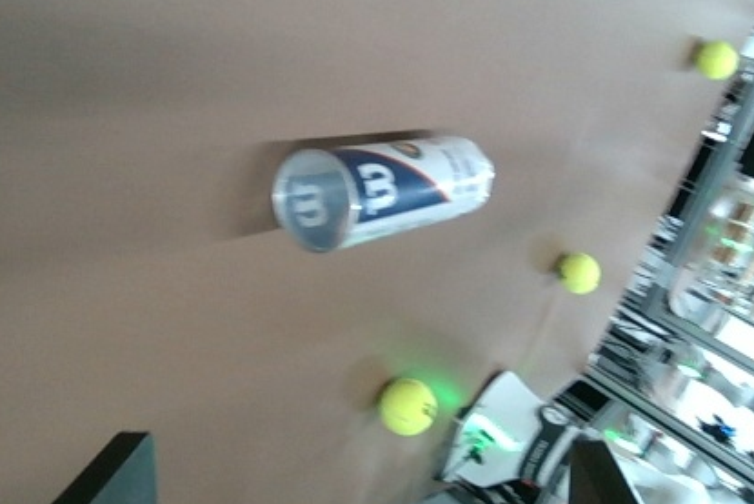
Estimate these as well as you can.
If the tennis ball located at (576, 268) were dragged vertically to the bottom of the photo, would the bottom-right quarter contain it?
yes

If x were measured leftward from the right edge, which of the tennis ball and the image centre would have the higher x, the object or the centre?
the centre

